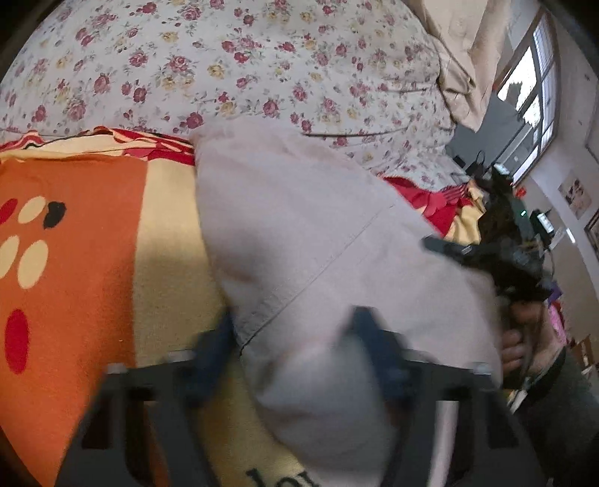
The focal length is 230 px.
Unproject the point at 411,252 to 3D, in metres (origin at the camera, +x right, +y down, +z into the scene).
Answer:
(0.087, 0.001, 0.165)

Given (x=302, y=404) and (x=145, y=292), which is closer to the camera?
(x=302, y=404)

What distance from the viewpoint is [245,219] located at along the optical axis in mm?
147

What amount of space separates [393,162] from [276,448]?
21.87 inches

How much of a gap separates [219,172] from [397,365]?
186 mm

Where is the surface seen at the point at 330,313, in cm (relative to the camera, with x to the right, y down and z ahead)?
(1.6, 3.2, 11.5)

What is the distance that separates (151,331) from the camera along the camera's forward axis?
0.096 meters

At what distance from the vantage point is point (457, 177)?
0.544 m

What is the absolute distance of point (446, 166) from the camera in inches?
22.62

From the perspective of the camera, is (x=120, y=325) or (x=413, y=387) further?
(x=120, y=325)

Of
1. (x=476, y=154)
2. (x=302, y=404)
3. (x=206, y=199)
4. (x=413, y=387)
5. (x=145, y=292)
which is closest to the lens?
(x=413, y=387)

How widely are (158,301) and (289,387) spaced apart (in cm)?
8.3

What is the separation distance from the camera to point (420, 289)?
14.3 centimetres

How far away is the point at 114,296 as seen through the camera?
96 mm

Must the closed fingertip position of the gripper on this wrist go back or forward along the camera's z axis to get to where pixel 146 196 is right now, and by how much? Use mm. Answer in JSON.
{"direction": "forward", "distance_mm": 27}

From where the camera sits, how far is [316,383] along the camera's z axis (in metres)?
0.092

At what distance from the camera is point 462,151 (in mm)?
643

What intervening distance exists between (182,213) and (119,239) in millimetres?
55

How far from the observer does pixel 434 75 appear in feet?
1.412

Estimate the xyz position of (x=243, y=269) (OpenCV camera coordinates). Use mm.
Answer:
(-32, 11, 129)

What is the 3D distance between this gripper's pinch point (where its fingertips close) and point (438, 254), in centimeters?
12.7

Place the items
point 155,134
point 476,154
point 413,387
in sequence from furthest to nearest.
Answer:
1. point 476,154
2. point 155,134
3. point 413,387

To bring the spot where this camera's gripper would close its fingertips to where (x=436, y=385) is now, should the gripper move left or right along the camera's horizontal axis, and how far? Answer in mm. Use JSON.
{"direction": "right", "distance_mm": 46}

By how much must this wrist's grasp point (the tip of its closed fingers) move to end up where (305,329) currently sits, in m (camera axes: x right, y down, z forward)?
(0.003, 0.002, -0.024)

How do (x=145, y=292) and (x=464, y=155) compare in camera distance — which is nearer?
(x=145, y=292)

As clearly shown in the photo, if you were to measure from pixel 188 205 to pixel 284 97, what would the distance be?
25.0 centimetres

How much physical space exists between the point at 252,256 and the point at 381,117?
0.458 metres
